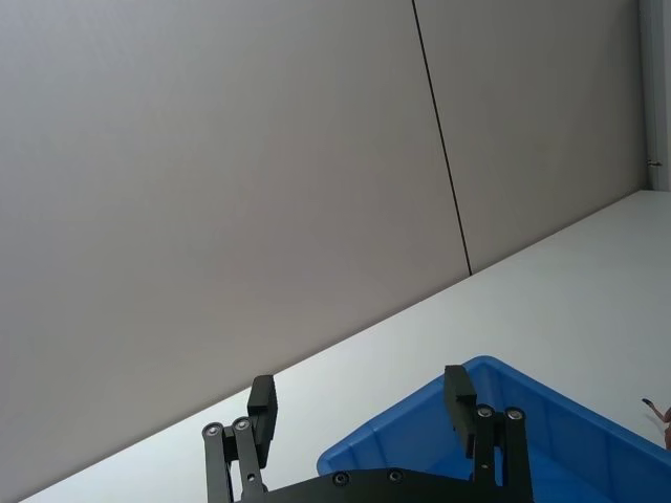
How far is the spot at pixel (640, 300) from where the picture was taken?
Approximately 43.6 centimeters.
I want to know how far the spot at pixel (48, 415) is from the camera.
Approximately 45.2 centimeters.
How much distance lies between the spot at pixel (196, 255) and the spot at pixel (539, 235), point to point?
Approximately 54.3 centimeters.
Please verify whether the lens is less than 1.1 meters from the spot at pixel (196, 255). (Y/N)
Y.
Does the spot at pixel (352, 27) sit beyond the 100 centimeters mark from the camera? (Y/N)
N.
